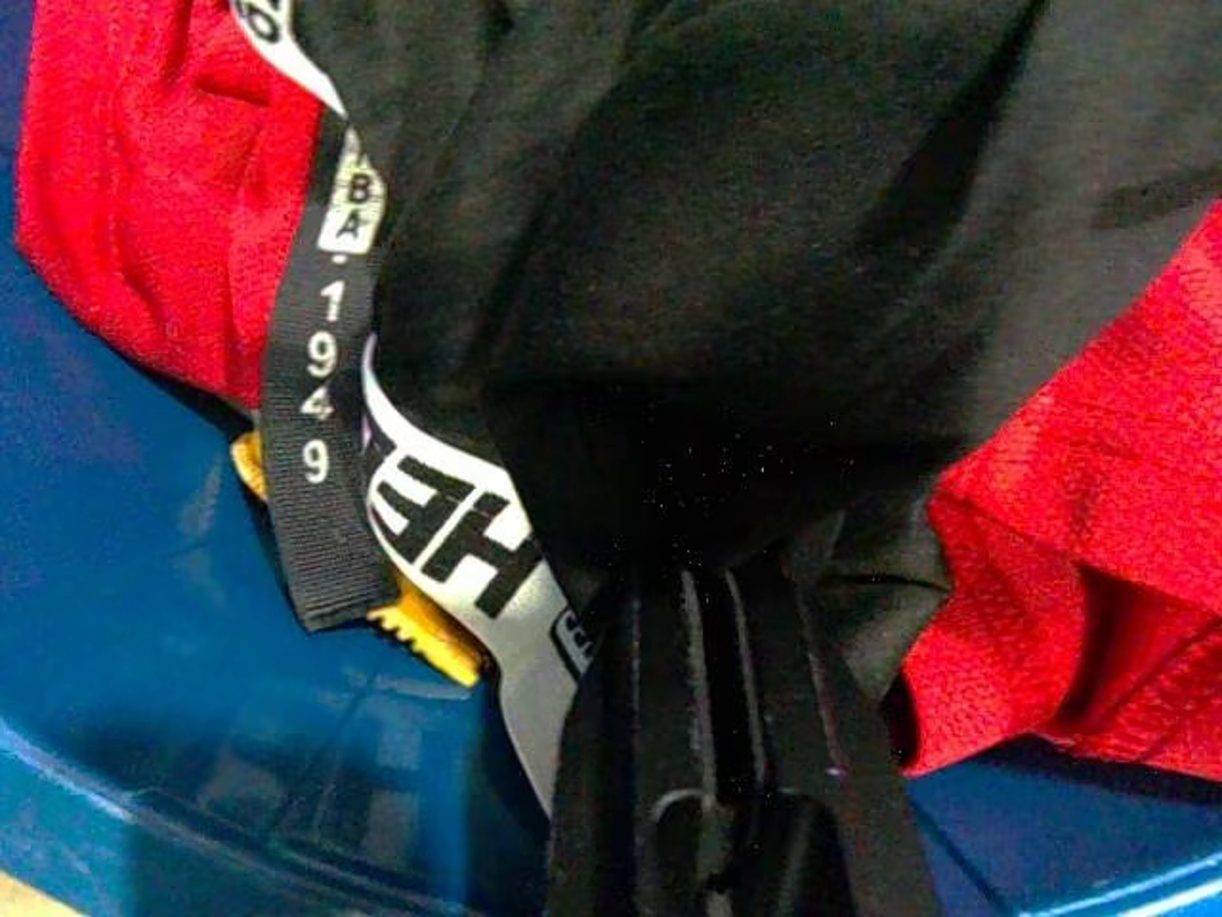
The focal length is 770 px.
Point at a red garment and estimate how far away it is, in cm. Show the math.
Position in the image: (167, 144)
Opposite edges: (17, 169), (298, 213)
Span in the image = sqrt((298 - 17)**2 + (213 - 169)**2) = 284 px
Physical span ~ 4.8 cm
Depth = focal length * physical span / span in the image = 770 * 4.8 / 284 = 13.0 cm
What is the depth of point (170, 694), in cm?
9.8
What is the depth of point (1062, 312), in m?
0.066
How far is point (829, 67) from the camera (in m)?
0.065
